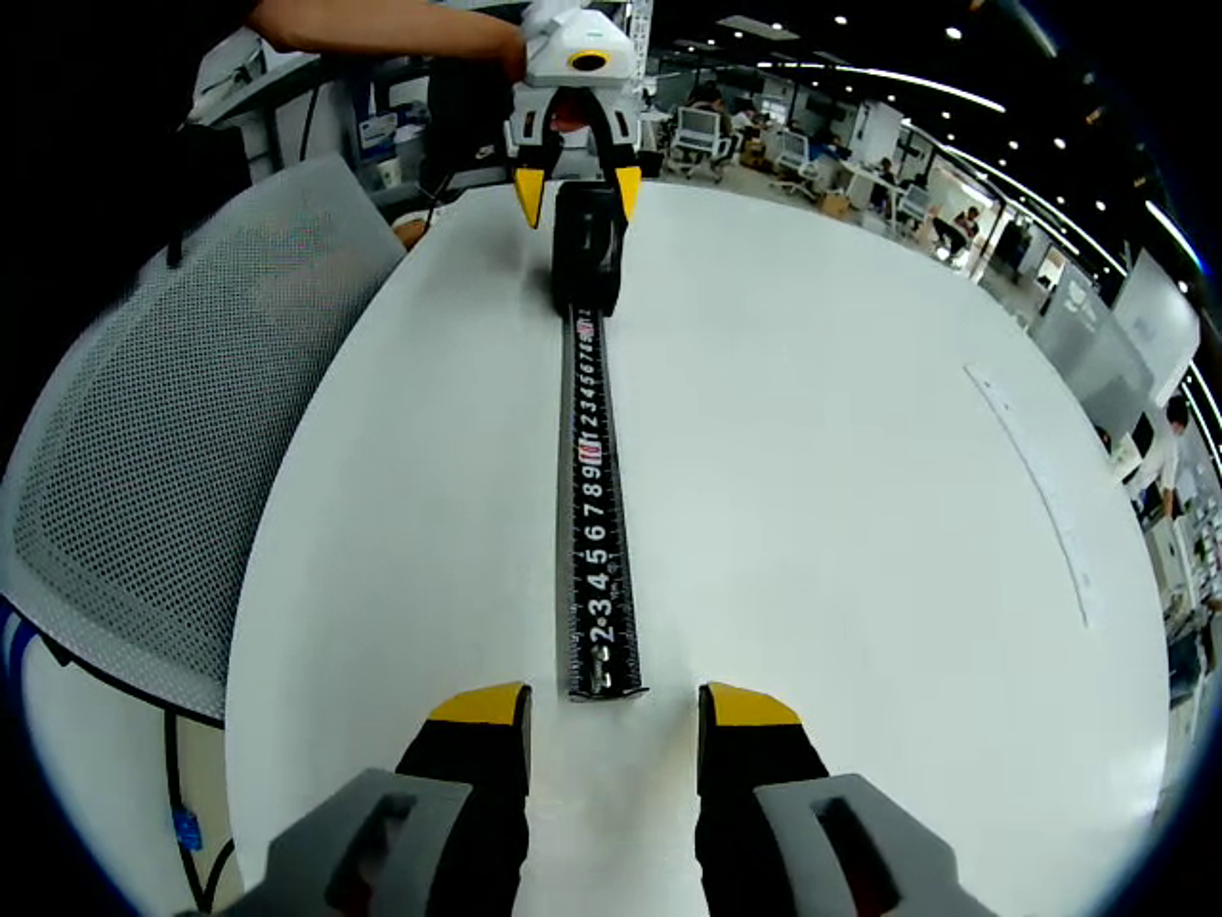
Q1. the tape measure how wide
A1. The true width of the tape measure is 25 mm.

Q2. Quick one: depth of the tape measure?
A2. From the lens, the tape measure is about 124 mm away.

